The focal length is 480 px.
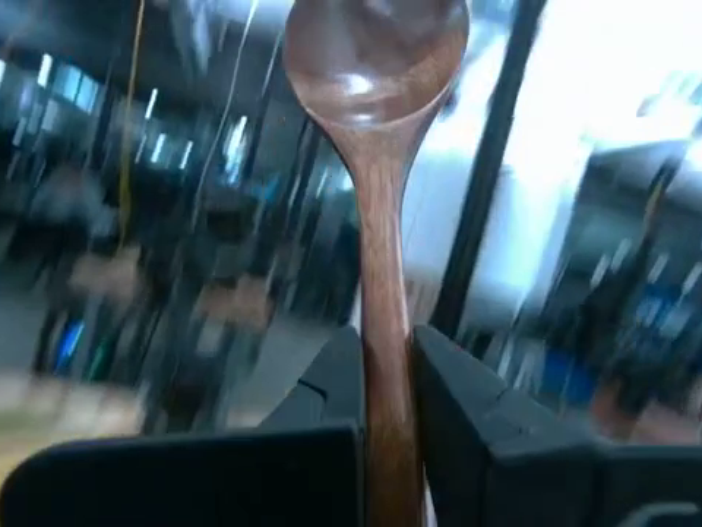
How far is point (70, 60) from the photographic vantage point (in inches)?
136.69

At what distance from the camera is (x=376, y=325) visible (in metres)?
0.10

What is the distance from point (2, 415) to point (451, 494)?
30.76 inches

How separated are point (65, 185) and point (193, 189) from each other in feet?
3.27

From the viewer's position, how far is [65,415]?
0.71 meters

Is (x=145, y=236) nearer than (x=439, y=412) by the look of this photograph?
No

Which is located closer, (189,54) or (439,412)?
(439,412)

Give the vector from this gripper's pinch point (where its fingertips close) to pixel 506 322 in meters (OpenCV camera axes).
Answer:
(1.093, 0.400, 3.221)

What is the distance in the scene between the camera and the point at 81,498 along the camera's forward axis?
0.04 meters

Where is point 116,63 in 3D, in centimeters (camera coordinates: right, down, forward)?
(-172.1, -146.4, 348.3)

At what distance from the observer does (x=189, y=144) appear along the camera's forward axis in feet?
11.32

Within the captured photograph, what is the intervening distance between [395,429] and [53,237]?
4145 mm

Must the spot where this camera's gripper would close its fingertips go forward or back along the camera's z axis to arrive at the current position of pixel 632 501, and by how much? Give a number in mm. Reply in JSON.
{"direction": "back", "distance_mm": 73}

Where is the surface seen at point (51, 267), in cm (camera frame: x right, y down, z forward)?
(-224.8, 2.8, 356.4)

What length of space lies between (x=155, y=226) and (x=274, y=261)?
0.91 meters

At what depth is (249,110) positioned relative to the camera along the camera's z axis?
3.42m

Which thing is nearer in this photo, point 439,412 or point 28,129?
point 439,412

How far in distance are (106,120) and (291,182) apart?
57.78 inches

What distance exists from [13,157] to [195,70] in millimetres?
1508

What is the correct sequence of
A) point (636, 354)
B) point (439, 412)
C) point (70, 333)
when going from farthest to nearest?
point (636, 354) → point (70, 333) → point (439, 412)

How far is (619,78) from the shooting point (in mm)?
2831

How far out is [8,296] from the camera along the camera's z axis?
3.58m

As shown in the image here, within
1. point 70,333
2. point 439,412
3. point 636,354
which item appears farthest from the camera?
point 636,354

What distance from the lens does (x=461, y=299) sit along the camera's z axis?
2.469ft

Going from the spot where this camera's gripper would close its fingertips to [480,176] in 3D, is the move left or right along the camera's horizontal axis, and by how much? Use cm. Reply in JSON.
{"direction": "right", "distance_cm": 19.5}

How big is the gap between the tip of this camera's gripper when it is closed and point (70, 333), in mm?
2898

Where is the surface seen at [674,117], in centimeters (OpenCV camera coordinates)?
(201.2, -90.4, 288.4)
